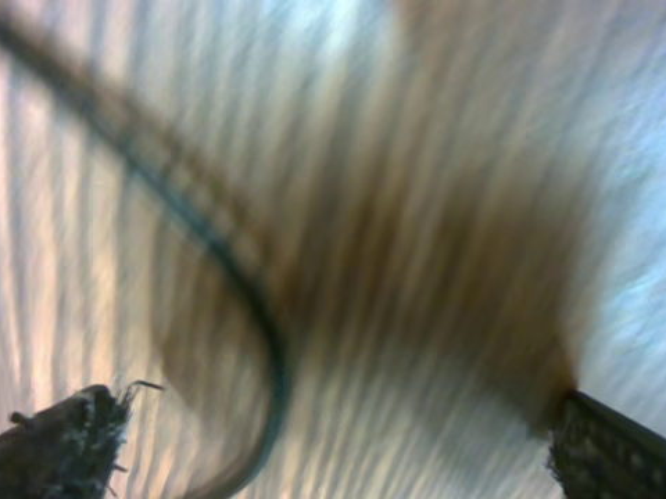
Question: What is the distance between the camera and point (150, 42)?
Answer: 8.2 centimetres

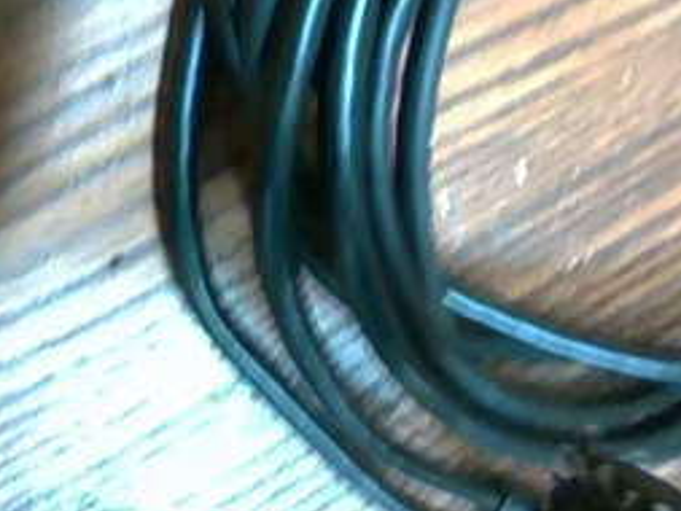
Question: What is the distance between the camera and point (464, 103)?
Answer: 12.3 centimetres

